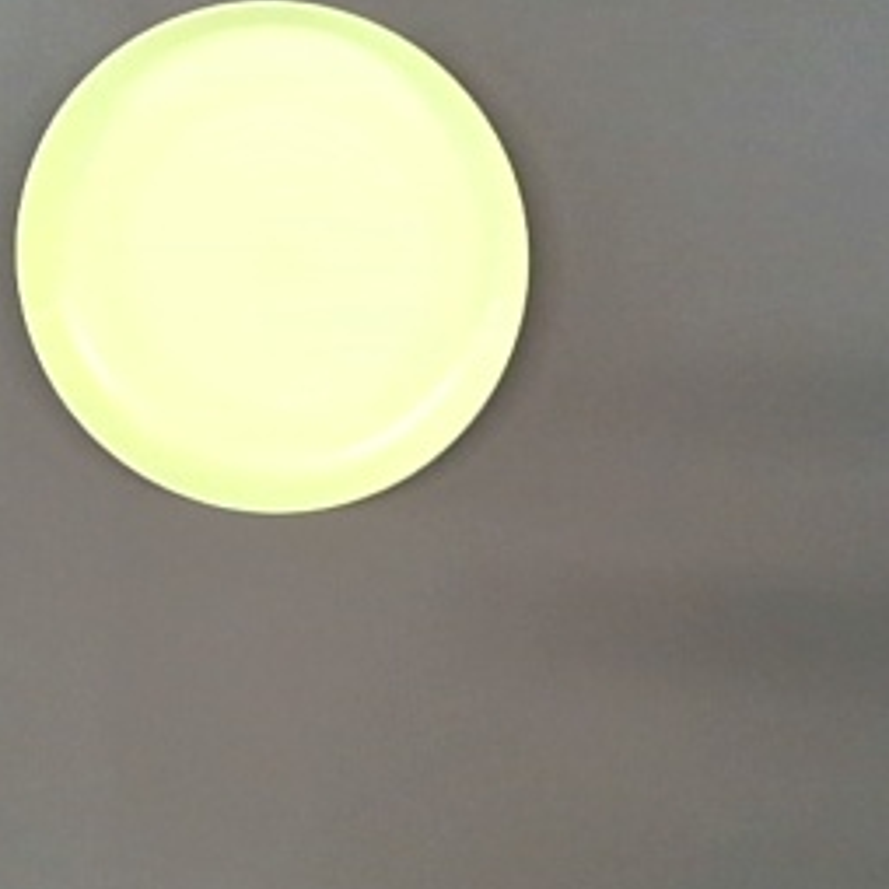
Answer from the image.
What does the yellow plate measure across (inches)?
7.3 inches.
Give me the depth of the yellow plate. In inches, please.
19.7 inches.
